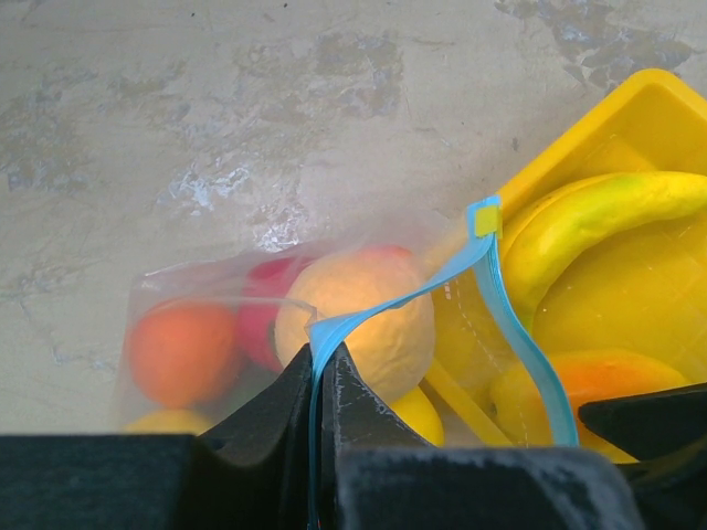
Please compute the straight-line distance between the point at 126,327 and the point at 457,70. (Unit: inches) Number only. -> 13.1
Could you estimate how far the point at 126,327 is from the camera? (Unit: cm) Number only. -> 36.1
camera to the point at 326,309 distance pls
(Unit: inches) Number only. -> 8.1
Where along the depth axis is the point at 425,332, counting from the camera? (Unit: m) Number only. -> 0.205
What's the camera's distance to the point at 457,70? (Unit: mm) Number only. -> 386
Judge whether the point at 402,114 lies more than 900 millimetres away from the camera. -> Nope
